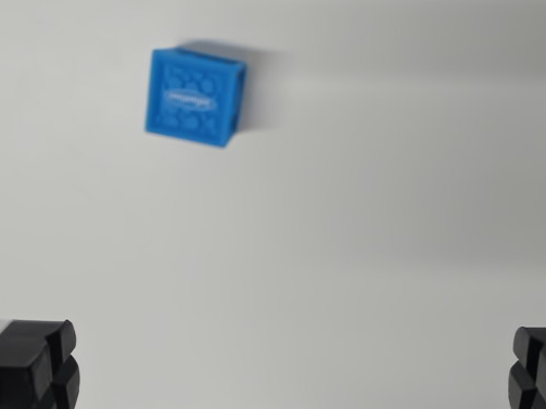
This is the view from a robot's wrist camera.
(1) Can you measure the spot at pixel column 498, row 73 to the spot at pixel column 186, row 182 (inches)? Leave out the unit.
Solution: 9.6
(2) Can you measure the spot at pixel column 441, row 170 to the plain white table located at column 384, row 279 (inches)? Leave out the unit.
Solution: 3.8
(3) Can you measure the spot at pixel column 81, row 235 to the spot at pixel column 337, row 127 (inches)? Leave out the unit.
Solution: 8.6
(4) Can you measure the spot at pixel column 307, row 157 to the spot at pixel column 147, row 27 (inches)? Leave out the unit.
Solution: 5.8
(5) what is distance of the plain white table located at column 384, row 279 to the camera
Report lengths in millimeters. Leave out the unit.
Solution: 434
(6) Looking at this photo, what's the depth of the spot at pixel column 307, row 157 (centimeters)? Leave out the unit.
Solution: 41.1
